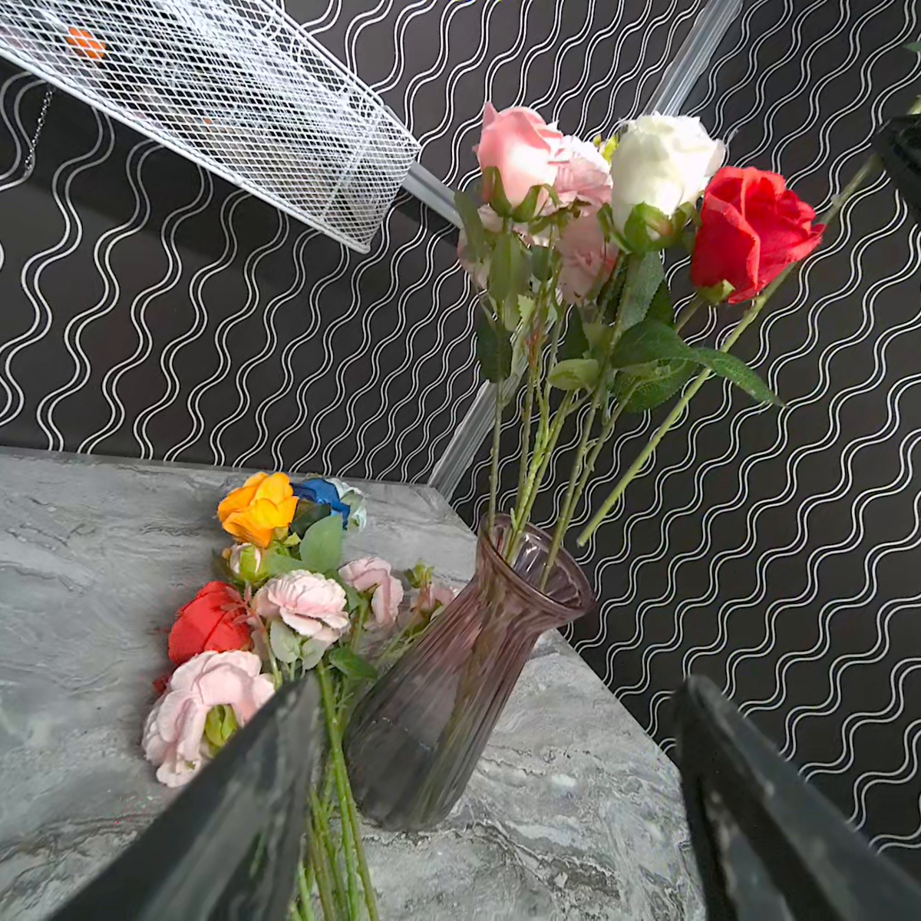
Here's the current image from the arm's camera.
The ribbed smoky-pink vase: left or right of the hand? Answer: Left
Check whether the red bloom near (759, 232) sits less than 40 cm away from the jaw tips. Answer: Yep
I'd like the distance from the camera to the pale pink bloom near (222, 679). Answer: 33.8 cm
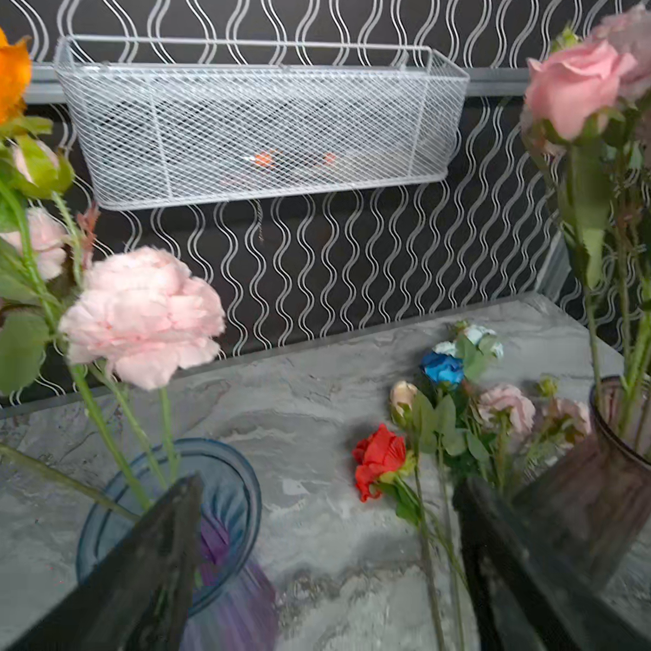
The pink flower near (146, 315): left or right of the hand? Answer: Left
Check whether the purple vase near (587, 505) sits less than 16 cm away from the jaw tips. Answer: Nope
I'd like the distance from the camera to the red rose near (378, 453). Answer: 44.3 cm
